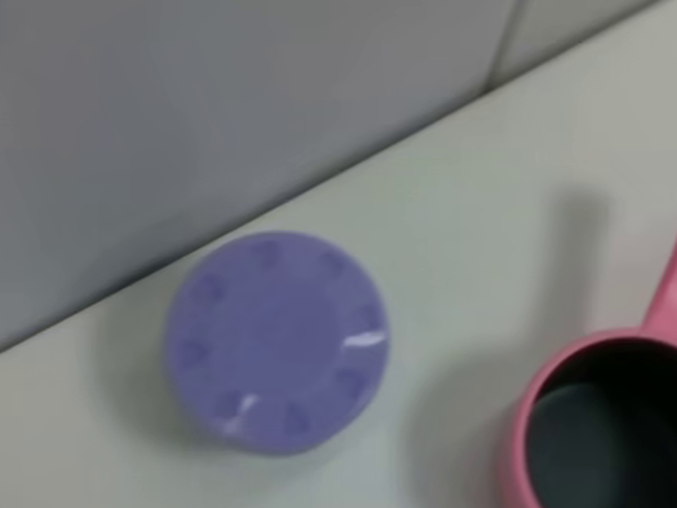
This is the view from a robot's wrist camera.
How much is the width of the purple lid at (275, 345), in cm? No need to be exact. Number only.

7

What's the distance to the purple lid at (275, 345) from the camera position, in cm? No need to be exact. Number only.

33

